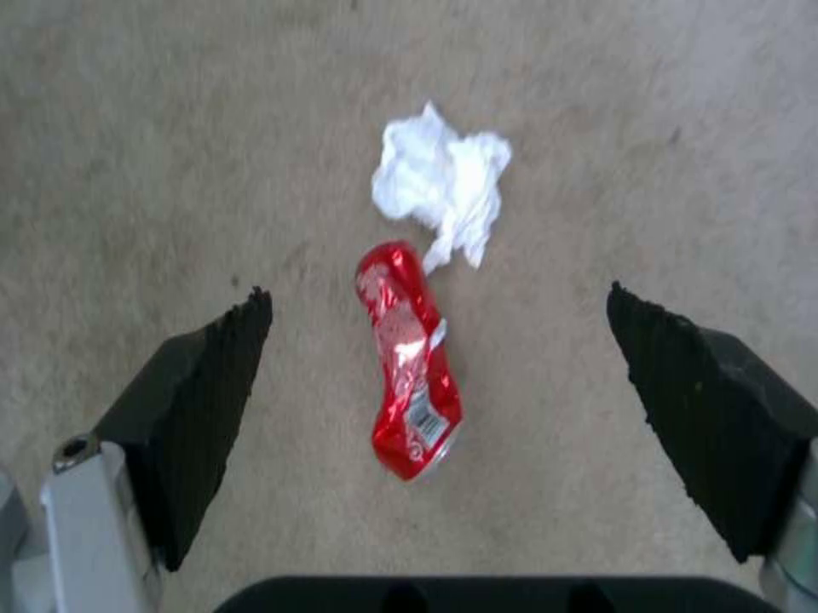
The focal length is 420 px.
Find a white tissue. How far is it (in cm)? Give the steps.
Location: (435, 175)
Endpoints: (374, 174), (500, 205)
Size in the image = √((500 − 374)² + (205 − 174)²) = 130 px
Physical size ≈ 10.5 cm
Depth = focal length × physical size ÷ size in the image = 420 × 10.5 ÷ 130 = 33.9 cm
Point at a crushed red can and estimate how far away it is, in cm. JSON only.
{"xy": [422, 414], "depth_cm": 28.4}
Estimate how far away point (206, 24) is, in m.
0.380
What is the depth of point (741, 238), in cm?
35.9
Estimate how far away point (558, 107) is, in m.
0.375
